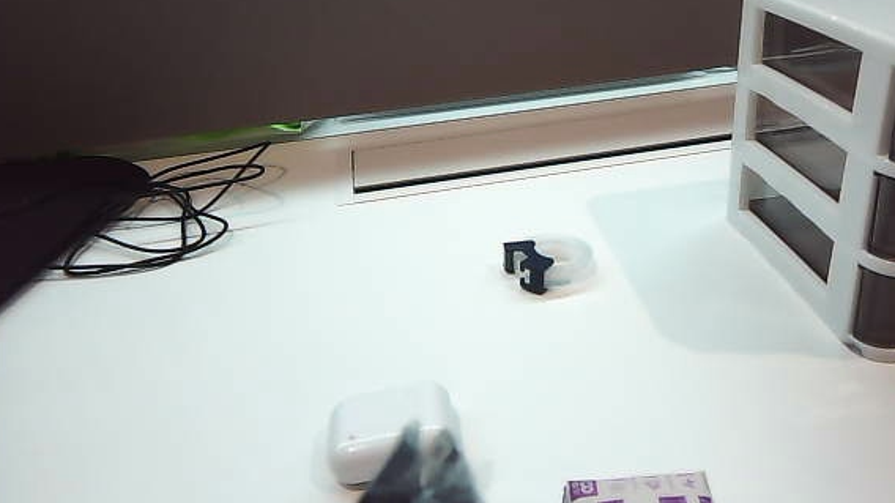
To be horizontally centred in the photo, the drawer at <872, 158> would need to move left.
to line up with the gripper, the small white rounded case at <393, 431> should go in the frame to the right.
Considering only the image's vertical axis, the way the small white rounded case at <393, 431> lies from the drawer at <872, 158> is down.
